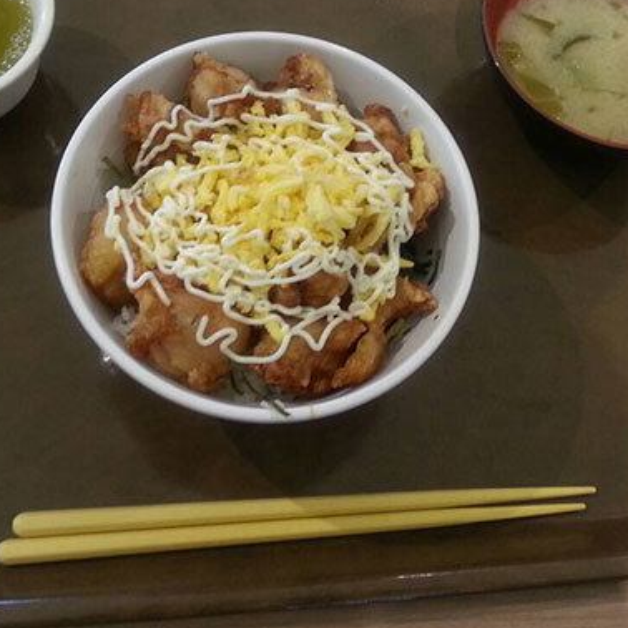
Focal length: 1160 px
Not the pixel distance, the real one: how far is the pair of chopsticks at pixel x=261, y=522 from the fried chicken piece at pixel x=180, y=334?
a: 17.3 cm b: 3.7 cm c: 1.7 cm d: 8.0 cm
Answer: d
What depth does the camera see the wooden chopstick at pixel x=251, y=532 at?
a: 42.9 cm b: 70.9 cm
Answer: a
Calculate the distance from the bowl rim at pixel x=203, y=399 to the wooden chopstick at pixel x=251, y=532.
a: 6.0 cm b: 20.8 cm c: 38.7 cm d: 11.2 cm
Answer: a
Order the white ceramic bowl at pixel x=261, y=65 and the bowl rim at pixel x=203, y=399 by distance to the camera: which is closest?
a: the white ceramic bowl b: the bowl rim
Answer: b
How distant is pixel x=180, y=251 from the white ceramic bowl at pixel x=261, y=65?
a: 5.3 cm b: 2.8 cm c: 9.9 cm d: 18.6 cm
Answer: c
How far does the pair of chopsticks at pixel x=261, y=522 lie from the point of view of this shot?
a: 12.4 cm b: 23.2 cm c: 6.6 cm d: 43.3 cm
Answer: d
